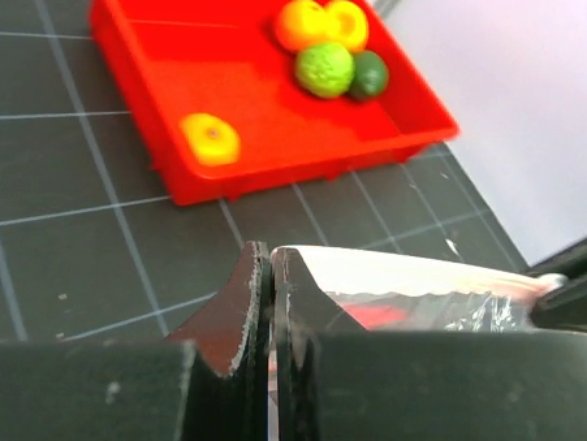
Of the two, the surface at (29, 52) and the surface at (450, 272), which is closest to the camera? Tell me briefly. Closer: the surface at (450, 272)
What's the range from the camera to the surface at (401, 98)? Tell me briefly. I'd say 74.7 centimeters.
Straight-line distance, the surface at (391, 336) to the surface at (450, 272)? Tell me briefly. Straight line: 16.3 centimeters.
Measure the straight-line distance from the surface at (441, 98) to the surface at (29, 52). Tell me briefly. 65.3 centimeters
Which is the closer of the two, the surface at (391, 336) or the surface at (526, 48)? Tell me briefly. The surface at (391, 336) is nearer.
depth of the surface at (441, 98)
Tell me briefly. 88.6 centimeters, roughly.
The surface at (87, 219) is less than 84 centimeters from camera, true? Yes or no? Yes.
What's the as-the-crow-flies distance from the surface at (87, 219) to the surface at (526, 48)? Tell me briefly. My estimate is 67.6 centimeters.
